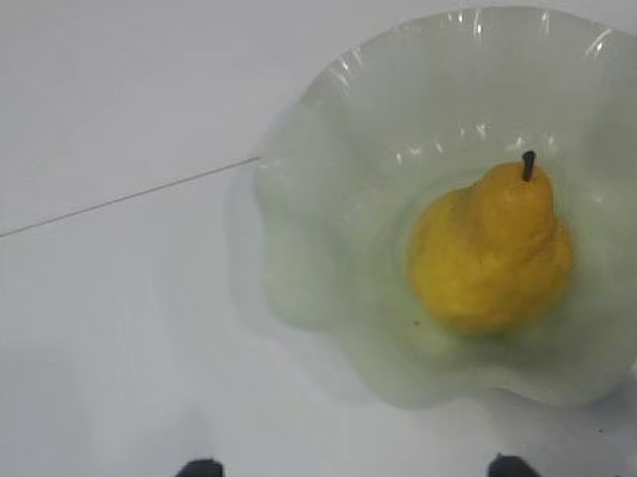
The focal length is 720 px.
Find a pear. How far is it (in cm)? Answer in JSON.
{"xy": [493, 255], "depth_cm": 30.6}
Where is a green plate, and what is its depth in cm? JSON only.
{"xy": [311, 240], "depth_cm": 36.7}
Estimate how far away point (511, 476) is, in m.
0.11
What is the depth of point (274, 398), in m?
0.36
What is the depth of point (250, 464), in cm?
35.2
